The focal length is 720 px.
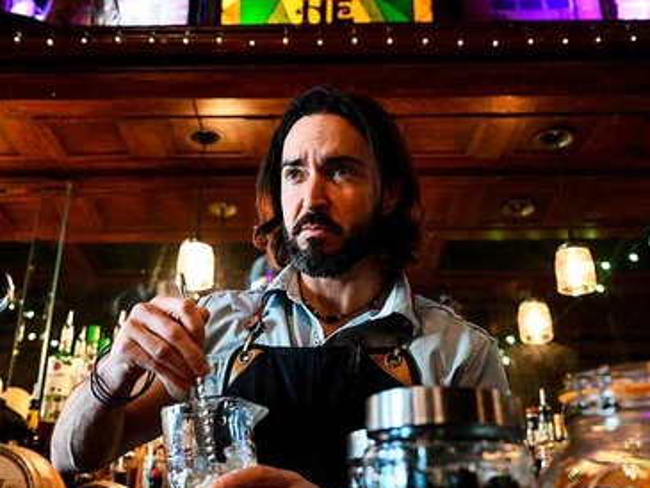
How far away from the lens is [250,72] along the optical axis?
12.2 ft

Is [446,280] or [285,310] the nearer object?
[285,310]

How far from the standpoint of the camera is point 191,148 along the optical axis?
4.16 metres

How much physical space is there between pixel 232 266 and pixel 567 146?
2.67 metres

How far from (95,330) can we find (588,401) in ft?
15.4

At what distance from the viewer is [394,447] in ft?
2.17

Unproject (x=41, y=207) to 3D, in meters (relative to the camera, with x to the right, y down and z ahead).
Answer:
(-1.86, -0.24, 4.59)

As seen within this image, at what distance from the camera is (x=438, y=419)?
2.03 ft

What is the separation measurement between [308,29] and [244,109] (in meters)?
0.54

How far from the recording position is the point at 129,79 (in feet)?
12.1

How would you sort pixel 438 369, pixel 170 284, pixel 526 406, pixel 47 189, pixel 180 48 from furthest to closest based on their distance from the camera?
1. pixel 526 406
2. pixel 47 189
3. pixel 180 48
4. pixel 170 284
5. pixel 438 369

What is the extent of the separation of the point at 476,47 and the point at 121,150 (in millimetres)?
2093

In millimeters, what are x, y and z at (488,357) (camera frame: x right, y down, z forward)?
(356, 246, 1599)

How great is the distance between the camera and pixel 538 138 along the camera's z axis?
13.3ft

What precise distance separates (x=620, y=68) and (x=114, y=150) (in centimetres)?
280

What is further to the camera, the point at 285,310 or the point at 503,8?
the point at 503,8

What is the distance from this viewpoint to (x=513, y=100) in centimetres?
375

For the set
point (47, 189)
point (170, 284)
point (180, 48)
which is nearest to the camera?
point (170, 284)

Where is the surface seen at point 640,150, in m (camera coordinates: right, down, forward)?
(1.80, -0.54, 4.21)

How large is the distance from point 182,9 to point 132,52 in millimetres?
1103

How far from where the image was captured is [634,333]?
6.04 meters

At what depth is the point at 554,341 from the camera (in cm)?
595

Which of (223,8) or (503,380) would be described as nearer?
(503,380)
